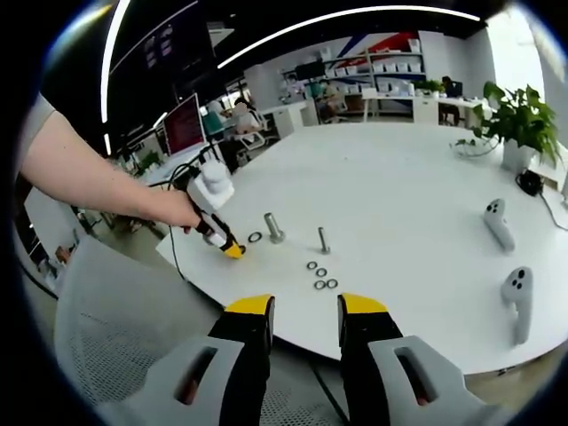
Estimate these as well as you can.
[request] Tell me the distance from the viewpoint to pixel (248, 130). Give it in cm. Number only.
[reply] 242.7
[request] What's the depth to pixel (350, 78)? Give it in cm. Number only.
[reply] 398.3
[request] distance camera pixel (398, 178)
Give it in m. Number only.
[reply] 0.464
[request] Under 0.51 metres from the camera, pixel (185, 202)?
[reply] yes
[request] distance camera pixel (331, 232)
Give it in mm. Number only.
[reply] 377
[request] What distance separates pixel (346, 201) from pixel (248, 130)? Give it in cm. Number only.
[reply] 243.6
